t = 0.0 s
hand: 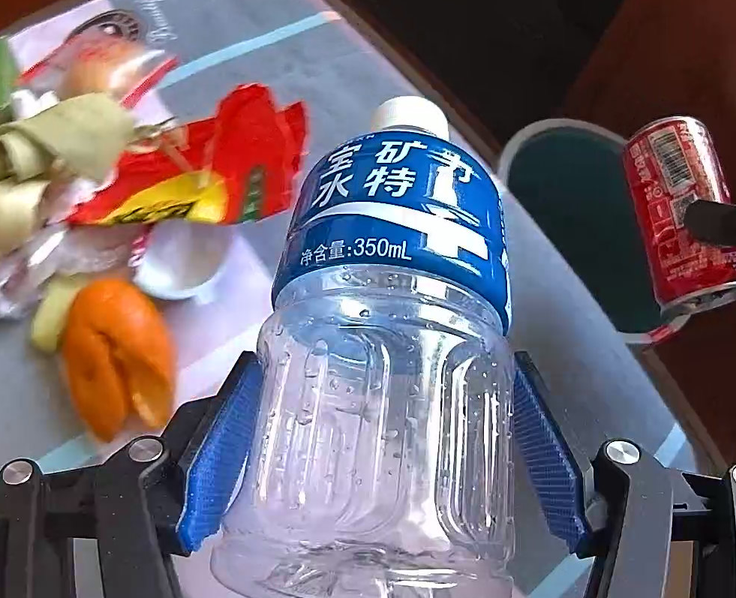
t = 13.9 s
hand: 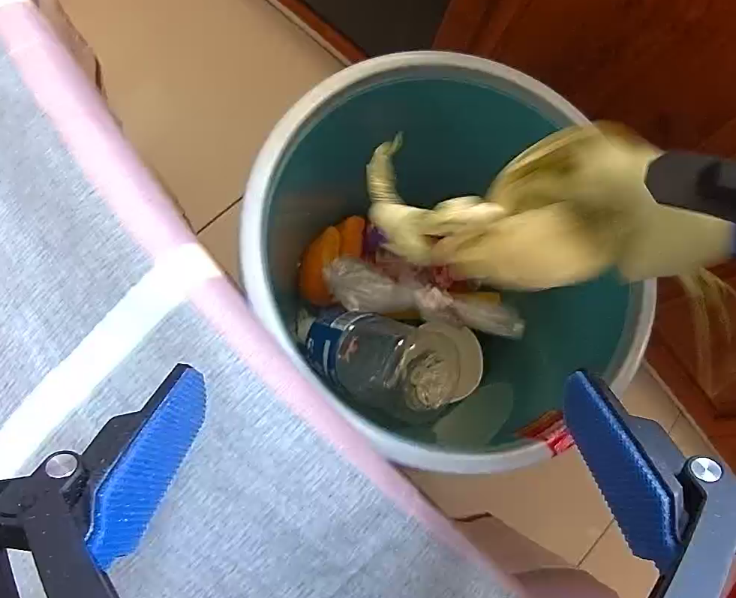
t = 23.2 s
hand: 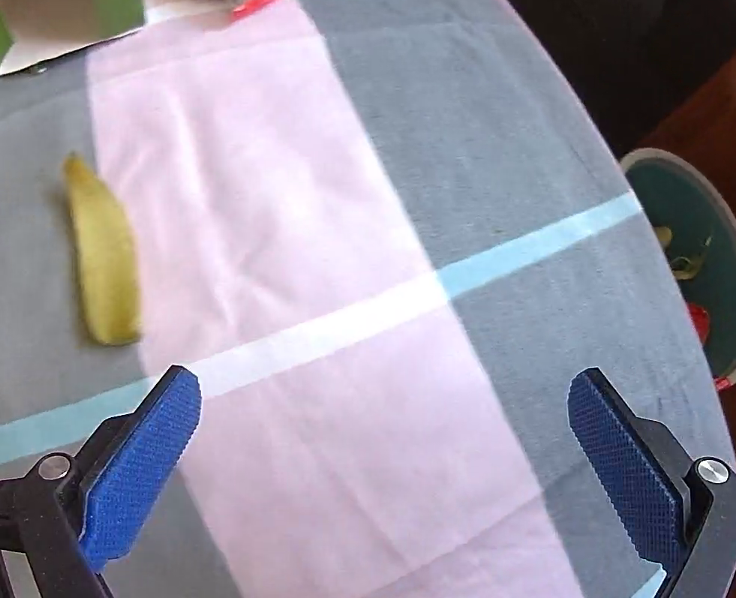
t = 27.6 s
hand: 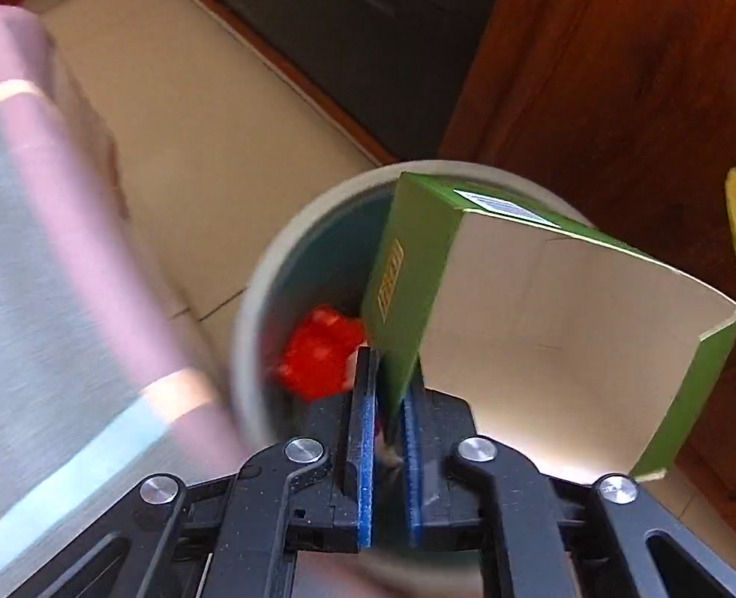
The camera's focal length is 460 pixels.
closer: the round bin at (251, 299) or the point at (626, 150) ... round bin at (251, 299)
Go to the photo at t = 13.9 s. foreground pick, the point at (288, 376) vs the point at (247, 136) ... point at (288, 376)
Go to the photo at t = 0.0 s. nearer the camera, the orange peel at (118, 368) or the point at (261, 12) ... orange peel at (118, 368)
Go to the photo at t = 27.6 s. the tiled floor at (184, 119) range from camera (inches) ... 30.2
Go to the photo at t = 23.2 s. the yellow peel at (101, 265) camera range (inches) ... 6.6
